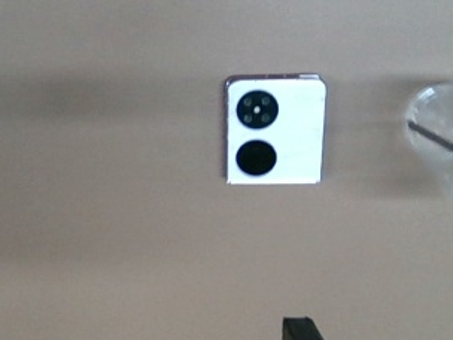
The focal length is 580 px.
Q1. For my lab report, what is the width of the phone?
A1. The phone: about 77 mm.

